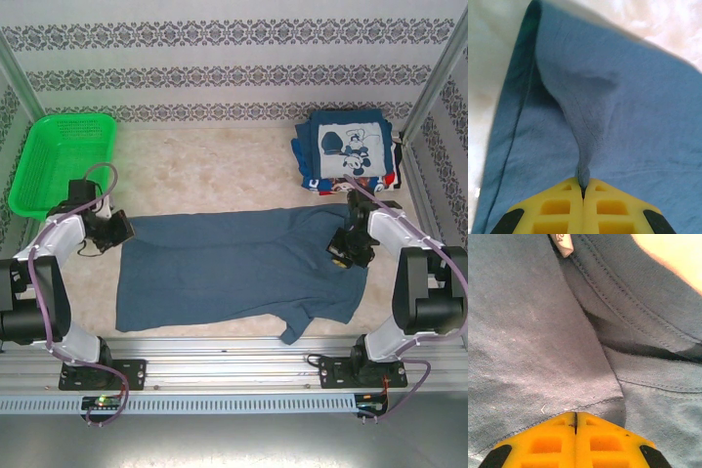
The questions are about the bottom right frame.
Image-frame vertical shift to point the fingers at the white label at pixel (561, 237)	Up.
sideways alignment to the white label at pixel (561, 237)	0.006 metres to the left.
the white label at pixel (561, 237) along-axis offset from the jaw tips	0.025 metres.
